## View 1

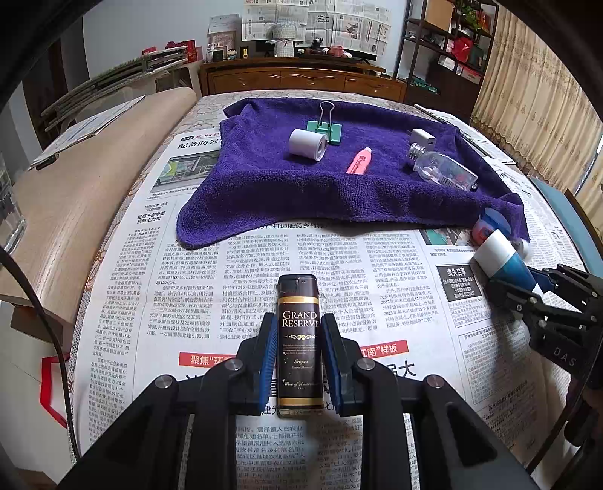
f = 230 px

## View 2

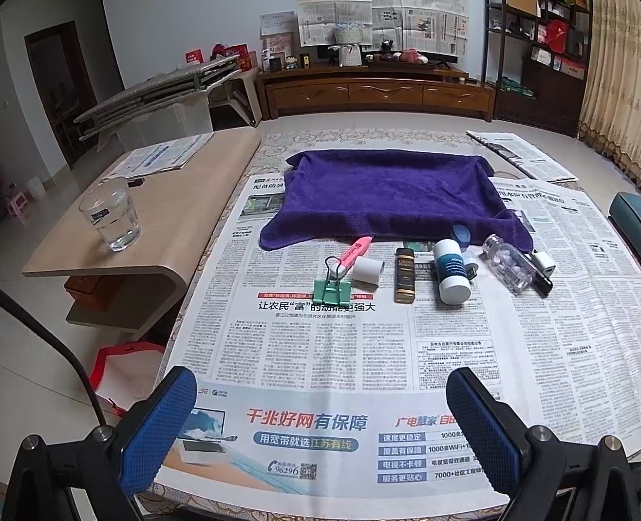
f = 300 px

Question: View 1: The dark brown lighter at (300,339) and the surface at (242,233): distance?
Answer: 8.9cm

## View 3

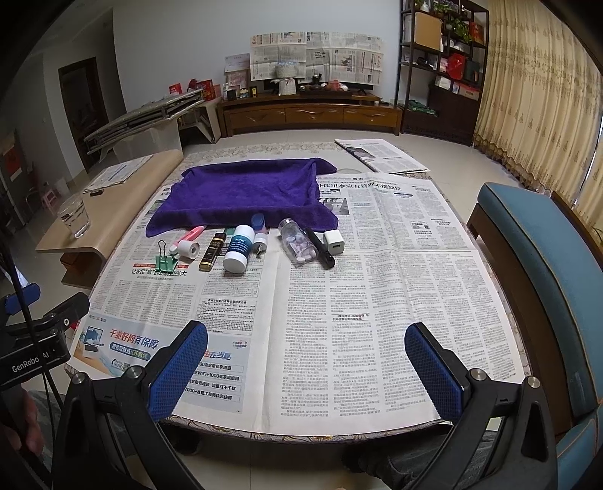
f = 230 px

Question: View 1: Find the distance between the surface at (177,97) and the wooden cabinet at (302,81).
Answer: 173.2cm

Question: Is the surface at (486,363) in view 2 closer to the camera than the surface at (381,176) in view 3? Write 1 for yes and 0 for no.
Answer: 1

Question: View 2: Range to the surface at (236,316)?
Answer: 33.2cm

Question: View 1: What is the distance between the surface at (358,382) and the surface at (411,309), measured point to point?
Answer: 8.3cm

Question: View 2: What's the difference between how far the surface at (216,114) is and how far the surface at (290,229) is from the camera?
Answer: 167.0cm

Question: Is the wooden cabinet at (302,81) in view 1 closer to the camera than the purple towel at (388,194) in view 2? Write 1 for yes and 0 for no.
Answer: 0

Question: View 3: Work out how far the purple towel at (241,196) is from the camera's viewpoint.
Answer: 48.3cm

